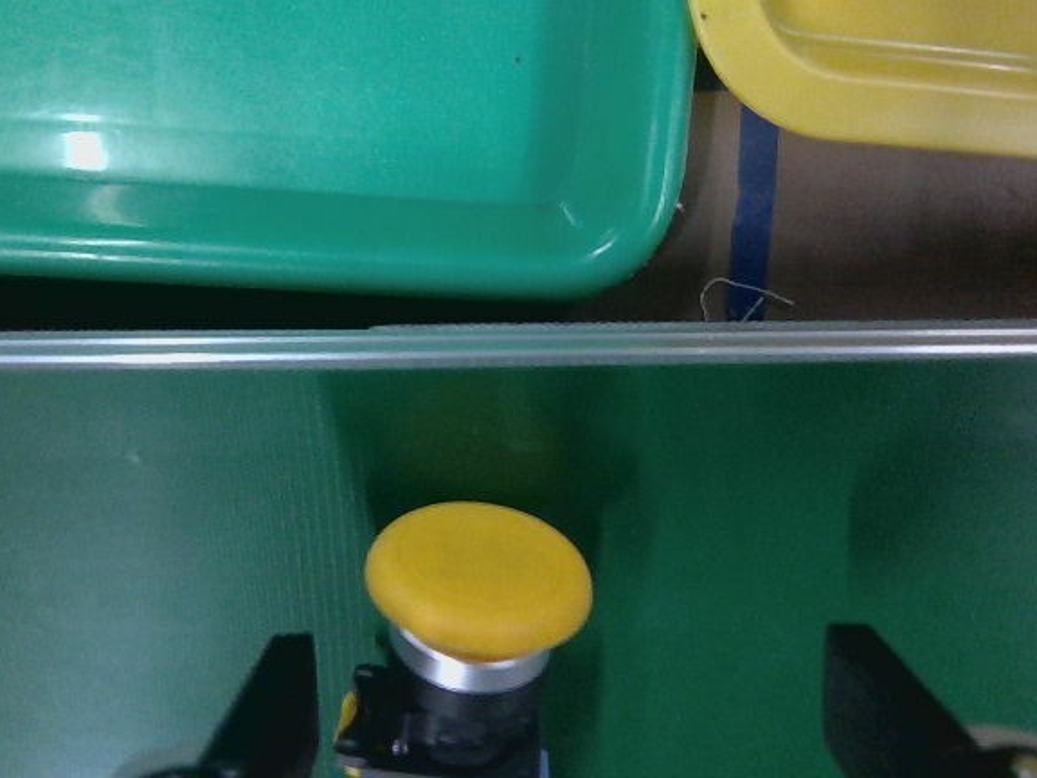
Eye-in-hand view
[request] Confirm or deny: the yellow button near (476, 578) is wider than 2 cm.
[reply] yes
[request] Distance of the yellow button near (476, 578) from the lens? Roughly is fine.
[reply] 14 cm
